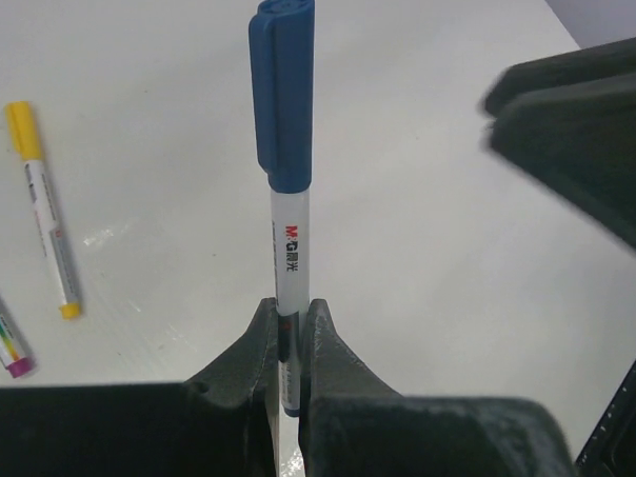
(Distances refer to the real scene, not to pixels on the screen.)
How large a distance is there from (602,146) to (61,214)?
28.0 centimetres

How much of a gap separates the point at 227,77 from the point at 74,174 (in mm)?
134

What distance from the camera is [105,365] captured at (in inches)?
9.57

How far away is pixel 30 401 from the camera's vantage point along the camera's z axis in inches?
1.30

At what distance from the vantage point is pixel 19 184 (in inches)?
9.90

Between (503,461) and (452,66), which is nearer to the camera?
(503,461)

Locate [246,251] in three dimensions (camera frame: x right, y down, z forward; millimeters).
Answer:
(-50, 9, 290)

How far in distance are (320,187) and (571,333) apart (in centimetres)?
27.1

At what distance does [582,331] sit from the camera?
14.99 inches

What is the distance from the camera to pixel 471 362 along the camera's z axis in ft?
1.083

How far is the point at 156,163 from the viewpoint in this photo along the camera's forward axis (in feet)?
0.930

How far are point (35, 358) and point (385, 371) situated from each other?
22.6 centimetres

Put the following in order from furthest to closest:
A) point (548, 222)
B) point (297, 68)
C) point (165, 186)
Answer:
point (548, 222), point (165, 186), point (297, 68)

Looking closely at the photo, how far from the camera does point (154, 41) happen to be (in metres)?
0.306

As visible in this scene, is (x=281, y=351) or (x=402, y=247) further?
(x=402, y=247)

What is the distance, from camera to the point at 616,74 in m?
0.090

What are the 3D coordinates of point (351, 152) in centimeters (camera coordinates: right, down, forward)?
(2.8, -7.2, 34.1)

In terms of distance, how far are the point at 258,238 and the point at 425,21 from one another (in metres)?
0.291

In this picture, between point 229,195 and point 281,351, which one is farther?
point 229,195

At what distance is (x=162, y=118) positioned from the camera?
0.962ft

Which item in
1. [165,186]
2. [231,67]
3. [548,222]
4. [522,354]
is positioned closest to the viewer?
[165,186]

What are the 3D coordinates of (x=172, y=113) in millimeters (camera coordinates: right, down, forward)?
(-106, -91, 297)

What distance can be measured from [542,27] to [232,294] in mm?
477
